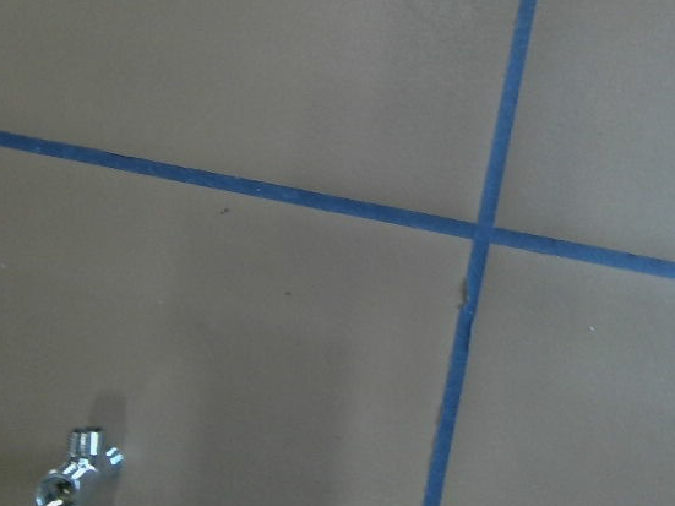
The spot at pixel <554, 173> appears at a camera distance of 34.4 cm.
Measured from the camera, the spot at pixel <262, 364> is 35.3 cm away.
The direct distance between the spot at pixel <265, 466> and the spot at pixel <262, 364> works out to 6.2 cm.
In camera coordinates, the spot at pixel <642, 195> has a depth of 34.0 cm.
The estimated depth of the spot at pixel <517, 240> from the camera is 34.4 cm.
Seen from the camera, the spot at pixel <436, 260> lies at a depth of 34.7 cm.
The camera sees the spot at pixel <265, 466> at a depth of 35.1 cm.
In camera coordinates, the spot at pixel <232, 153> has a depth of 36.0 cm.
